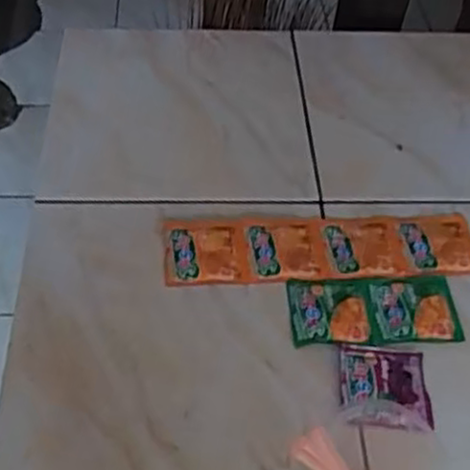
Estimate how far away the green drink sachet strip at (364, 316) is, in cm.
68.4
